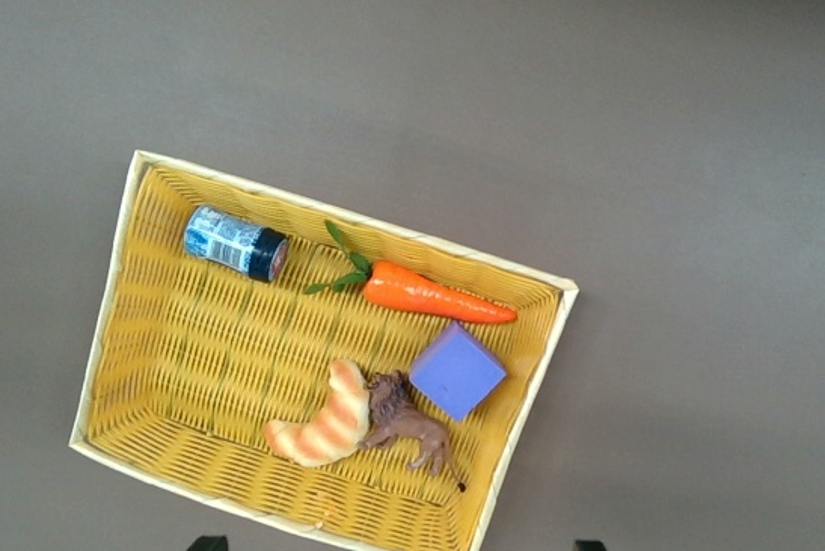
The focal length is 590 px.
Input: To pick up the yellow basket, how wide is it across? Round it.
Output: 37 cm
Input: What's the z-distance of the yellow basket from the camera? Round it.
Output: About 57 cm from the camera.
